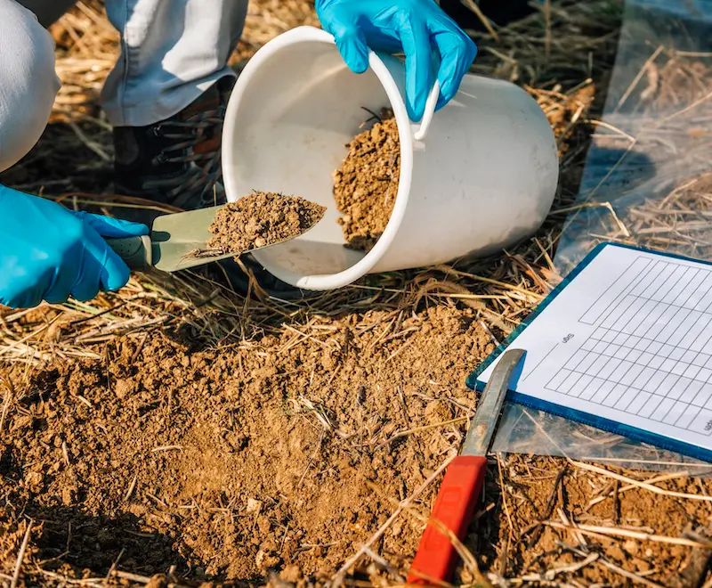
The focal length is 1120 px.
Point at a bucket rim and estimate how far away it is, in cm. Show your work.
Pixel: (403, 168)
Endpoints: (287, 31), (360, 277)
Size in the image = sqrt((360 - 287)^2 + (277 - 31)^2) = 257 px
Actual size: about 26.1 cm
Distance from the camera = focal length * actual size / size in the image = 1120 * 26.1 / 257 = 113.7 cm
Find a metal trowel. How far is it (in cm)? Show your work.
Pixel: (175, 243)
Endpoints: (115, 250), (314, 224)
Size in the image = sqrt((314 - 115)^2 + (250 - 224)^2) = 201 px
Actual size: about 20.6 cm
Distance from the camera = focal length * actual size / size in the image = 1120 * 20.6 / 201 = 114.8 cm
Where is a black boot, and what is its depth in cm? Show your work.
Pixel: (185, 173)
Endpoints: (153, 125), (279, 298)
Size in the image = sqrt((279 - 153)^2 + (298 - 125)^2) = 214 px
Actual size: about 26.2 cm
Distance from the camera = focal length * actual size / size in the image = 1120 * 26.2 / 214 = 137.1 cm
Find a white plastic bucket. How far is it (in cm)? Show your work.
Pixel: (439, 168)
Endpoints: (225, 126), (554, 192)
Size in the image = sqrt((554 - 225)^2 + (192 - 126)^2) = 336 px
Actual size: about 36.3 cm
Distance from the camera = focal length * actual size / size in the image = 1120 * 36.3 / 336 = 121.0 cm
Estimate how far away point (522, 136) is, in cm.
121.6
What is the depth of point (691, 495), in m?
0.975
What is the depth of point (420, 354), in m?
1.154
